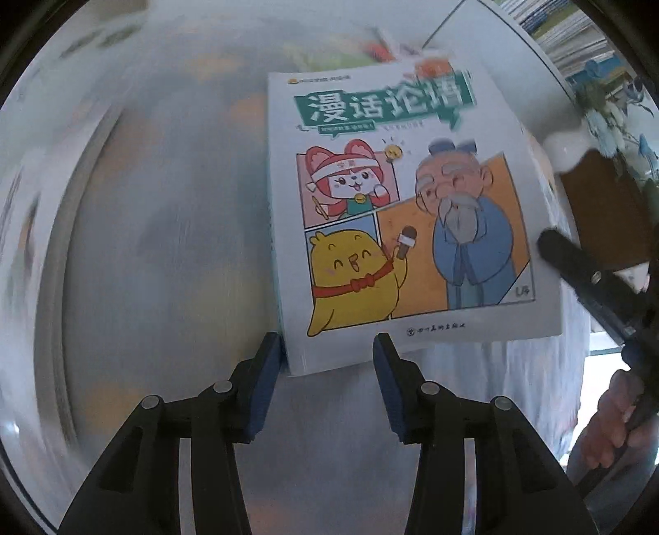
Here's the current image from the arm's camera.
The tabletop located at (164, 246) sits 99mm from the camera.
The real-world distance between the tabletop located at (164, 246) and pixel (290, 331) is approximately 71mm.
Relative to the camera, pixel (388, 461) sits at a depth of 111mm.
